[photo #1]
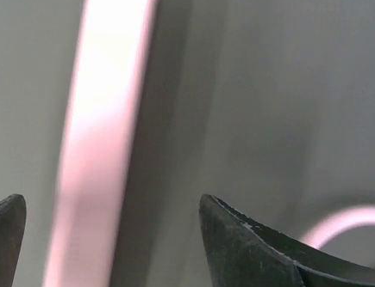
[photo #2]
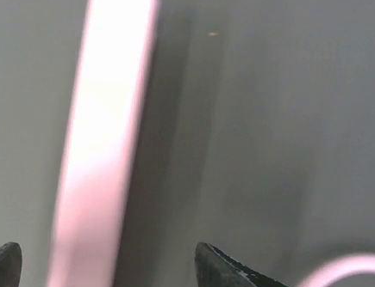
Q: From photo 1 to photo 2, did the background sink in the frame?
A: Yes
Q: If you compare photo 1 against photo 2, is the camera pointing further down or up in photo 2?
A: Up
